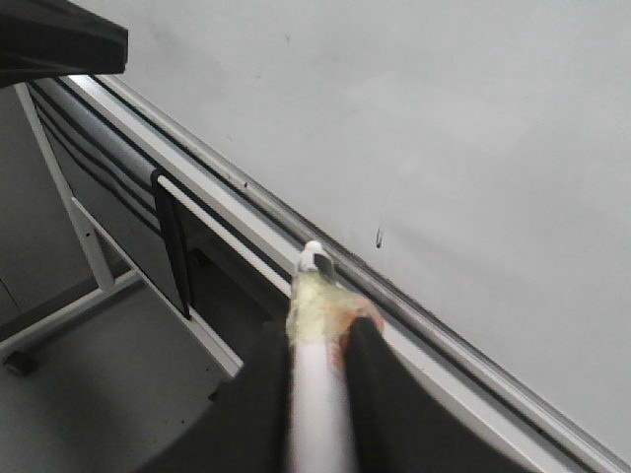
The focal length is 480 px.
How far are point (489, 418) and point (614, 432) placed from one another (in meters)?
0.083

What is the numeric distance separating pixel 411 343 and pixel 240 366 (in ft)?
1.338

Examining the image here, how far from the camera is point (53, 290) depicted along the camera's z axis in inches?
45.80

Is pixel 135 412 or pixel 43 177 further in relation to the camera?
pixel 135 412

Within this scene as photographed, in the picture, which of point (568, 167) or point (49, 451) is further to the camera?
point (49, 451)

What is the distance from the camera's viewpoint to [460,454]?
2.48 inches

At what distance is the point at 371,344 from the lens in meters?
0.096

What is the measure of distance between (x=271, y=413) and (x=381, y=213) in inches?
8.87

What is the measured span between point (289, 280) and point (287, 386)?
0.354 metres

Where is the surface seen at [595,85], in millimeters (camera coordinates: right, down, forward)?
(98, -50, 174)

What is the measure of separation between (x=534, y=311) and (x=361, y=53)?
156mm

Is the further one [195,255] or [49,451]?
[49,451]

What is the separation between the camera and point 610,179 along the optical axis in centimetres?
18.6

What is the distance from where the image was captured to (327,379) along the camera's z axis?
0.093 meters

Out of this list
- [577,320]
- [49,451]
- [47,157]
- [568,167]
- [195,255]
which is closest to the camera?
[568,167]

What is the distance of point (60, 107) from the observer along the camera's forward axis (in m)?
0.696

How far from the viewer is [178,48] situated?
0.375 meters

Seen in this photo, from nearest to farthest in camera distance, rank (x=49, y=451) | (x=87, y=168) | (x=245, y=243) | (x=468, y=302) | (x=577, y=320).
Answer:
1. (x=577, y=320)
2. (x=468, y=302)
3. (x=245, y=243)
4. (x=87, y=168)
5. (x=49, y=451)

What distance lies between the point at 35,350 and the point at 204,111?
1101 millimetres

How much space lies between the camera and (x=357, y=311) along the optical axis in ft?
0.371

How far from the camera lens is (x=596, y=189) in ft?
0.627

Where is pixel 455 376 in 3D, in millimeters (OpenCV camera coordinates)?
(92, 102, 329)

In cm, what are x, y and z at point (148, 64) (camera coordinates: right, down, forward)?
(-15.1, -14.3, 43.0)
